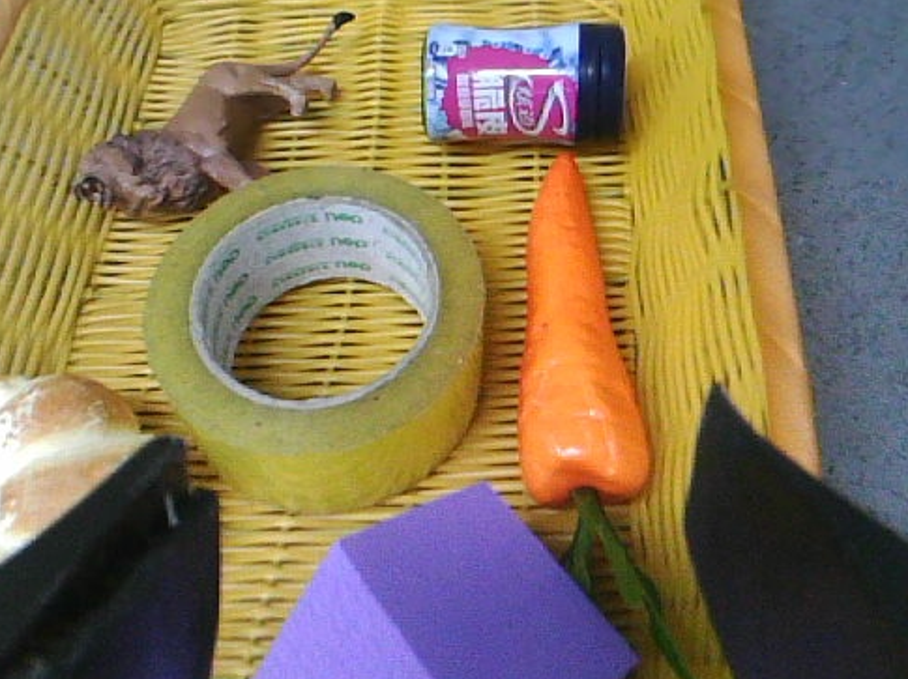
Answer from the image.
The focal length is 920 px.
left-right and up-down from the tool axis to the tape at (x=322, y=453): 3.4 centimeters left / 7.9 centimeters down.
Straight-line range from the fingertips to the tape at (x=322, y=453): 15.6 centimeters.
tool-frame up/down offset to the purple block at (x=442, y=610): 8.2 centimeters down.
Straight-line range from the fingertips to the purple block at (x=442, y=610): 10.8 centimeters.
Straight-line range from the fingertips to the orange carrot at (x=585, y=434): 16.5 centimeters.
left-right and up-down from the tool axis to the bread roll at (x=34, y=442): 12.0 centimeters left / 8.1 centimeters down.
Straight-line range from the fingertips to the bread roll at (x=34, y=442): 20.0 centimeters.
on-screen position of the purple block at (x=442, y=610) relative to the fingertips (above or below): Below.
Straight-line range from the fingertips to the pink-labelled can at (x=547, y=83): 25.6 centimeters.
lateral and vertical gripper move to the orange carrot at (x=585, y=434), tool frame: 4.3 centimeters right / 7.8 centimeters down.
